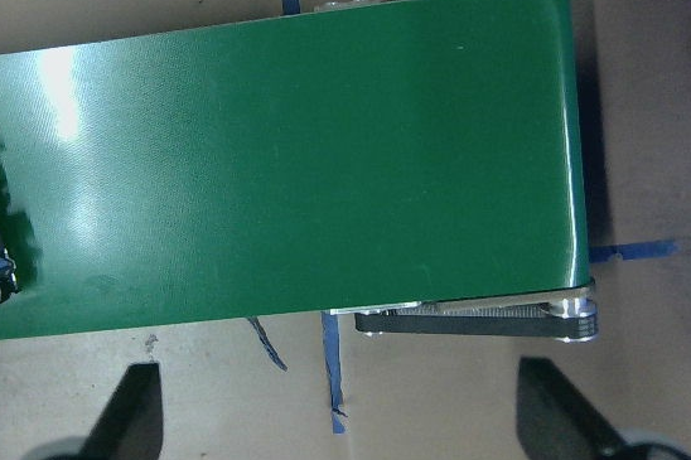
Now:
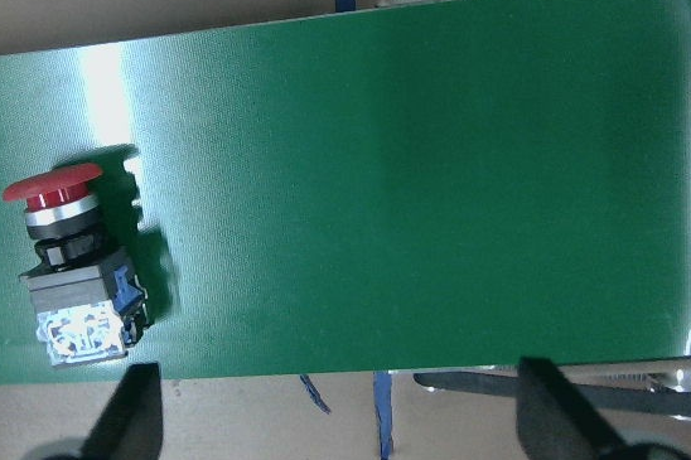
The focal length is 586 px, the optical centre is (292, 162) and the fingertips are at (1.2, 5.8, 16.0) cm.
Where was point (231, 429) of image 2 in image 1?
[199, 389]
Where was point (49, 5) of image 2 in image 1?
[35, 16]
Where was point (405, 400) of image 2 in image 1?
[351, 355]
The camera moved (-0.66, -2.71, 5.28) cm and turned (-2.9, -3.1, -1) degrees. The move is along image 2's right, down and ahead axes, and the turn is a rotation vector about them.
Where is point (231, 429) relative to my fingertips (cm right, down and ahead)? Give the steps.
Match in image 1: (199, 389)
Lens distortion: small
With the camera's turn undone = (199, 389) rotated by (2.9, 3.1, 1) degrees = (229, 353)
Shift in y = 353 - 429 = -76 px
Pixels from centre = 353 - 162 = 191 px
Depth = (focal length * move down - pixels from centre * move ahead) / shift = (586 * (-2.71) - 191 * 5.28) / (-76) = (-1588.06 - 1008.48) / (-76) = -2596.54 / (-76) = 34.2 cm
Right of the camera = (x - centre x) * depth / focal length = (231 - 292) * 34.2 / 586 = -3.6 cm
Down from the camera = (y - centre y) * depth / focal length = (429 - 162) * 34.2 / 586 = 15.6 cm
From the fingertips = (right, down, depth) - fingertips = (-3.6, 15.6, 34.2) - (1.2, 5.8, 16.0) = (-4.8, 9.8, 18.2) cm
If I closed now, would that point be between the fingertips? no
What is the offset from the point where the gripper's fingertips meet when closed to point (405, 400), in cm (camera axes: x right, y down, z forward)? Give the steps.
Match in image 1: (351, 355)
Lens distortion: small
With the camera's turn undone = (351, 355) rotated by (2.9, 3.1, 1) degrees = (379, 325)
Shift in y = 325 - 400 = -75 px
Pixels from centre = 325 - 162 = 163 px
Depth = (focal length * move down - pixels from centre * move ahead) / shift = (586 * (-2.71) - 163 * 5.28) / (-75) = (-1588.06 - 860.64) / (-75) = -2448.7 / (-75) = 32.6 cm
Right of the camera = (x - centre x) * depth / focal length = (405 - 292) * 32.6 / 586 = 6.3 cm
Down from the camera = (y - centre y) * depth / focal length = (400 - 162) * 32.6 / 586 = 13.2 cm
From the fingertips = (right, down, depth) - fingertips = (6.3, 13.2, 32.6) - (1.2, 5.8, 16.0) = (5.1, 7.4, 16.6) cm
If I closed now, would that point be between the fingertips? no
